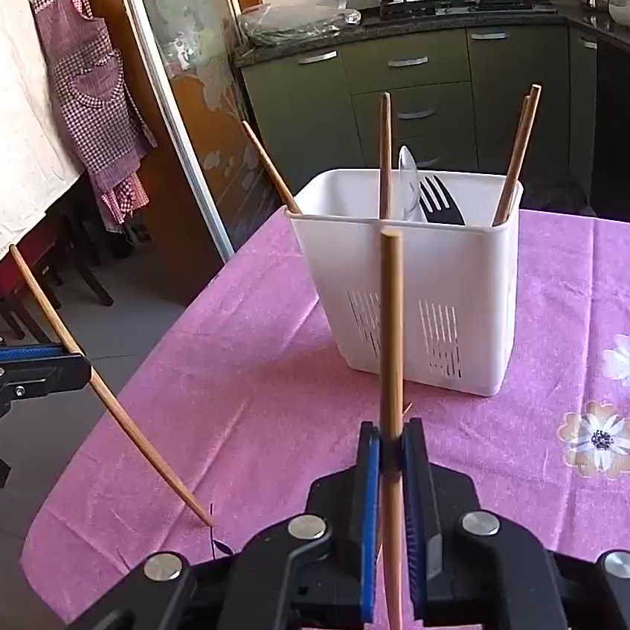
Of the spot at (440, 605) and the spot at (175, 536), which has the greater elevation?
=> the spot at (440, 605)
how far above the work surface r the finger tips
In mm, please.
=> about 176 mm
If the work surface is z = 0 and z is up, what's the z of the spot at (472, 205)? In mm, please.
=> about 136 mm
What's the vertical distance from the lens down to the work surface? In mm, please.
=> about 291 mm
